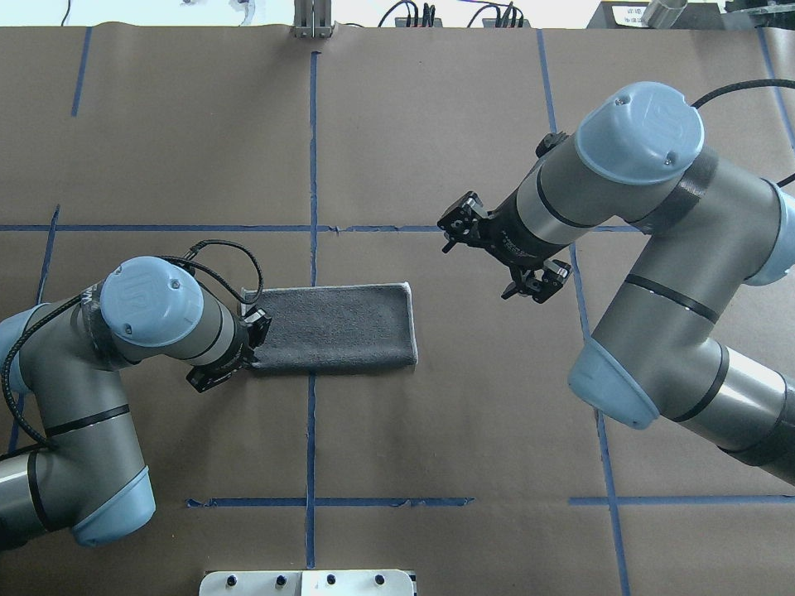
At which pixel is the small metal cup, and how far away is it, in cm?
(659, 14), 107.9 cm
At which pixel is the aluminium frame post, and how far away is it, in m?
(312, 19), 0.992 m
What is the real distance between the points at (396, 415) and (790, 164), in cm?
77.3
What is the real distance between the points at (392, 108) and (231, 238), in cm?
35.8
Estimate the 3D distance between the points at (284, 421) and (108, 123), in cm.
57.3
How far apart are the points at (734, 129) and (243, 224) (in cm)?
83.7
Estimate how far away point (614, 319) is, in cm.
47.4
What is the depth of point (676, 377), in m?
0.45
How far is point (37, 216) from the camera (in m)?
0.90
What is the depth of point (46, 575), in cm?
71.8
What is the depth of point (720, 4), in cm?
113.4
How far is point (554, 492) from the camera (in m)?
0.76
